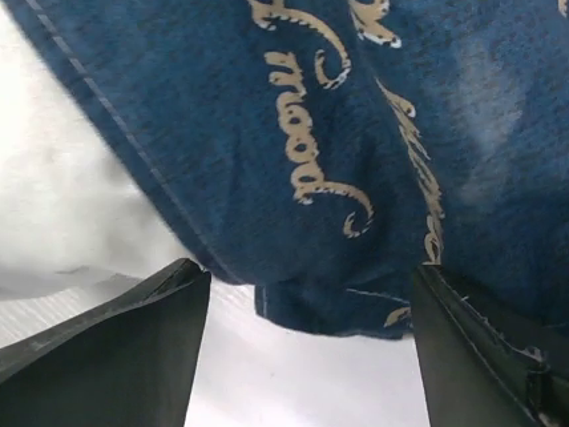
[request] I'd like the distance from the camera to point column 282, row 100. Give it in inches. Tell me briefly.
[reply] Approximately 6.7 inches.
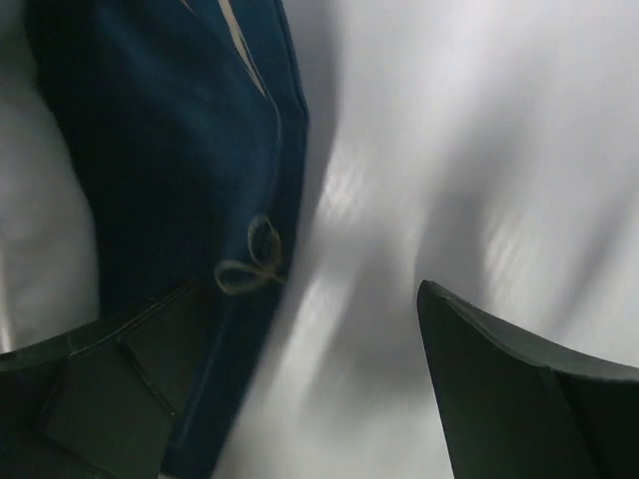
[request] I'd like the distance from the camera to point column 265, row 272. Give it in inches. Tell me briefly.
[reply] Approximately 6.0 inches.
